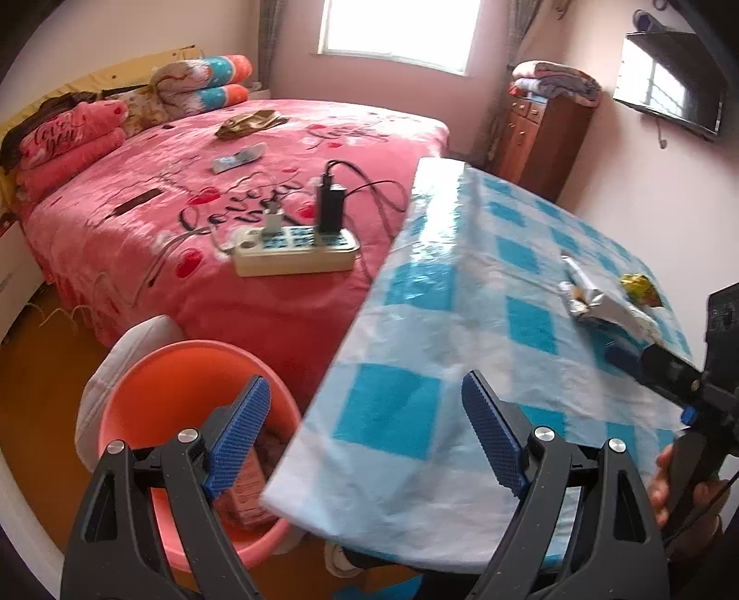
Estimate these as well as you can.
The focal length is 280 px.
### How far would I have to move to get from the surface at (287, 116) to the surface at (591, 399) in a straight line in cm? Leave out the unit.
141.9

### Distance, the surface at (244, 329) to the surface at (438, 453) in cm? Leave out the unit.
27.8

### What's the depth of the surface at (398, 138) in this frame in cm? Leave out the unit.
89.4

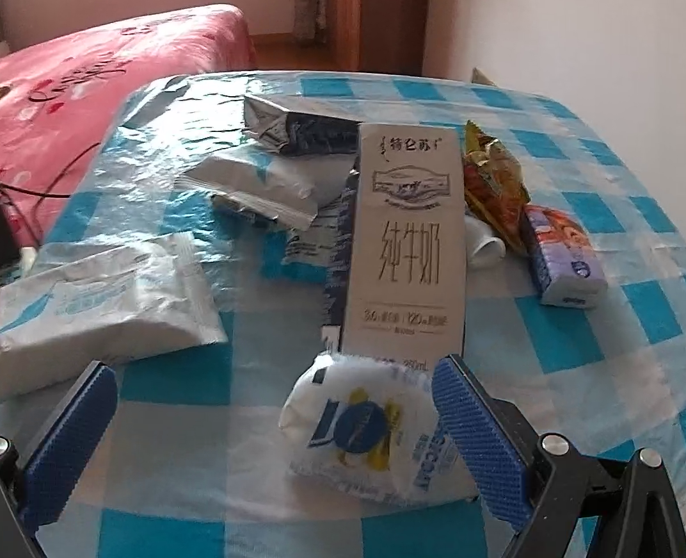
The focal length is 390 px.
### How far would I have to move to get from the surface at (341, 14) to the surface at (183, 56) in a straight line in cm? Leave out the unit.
121.4

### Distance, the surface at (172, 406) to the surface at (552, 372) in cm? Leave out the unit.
20.8

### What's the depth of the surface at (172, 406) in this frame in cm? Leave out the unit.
16.9

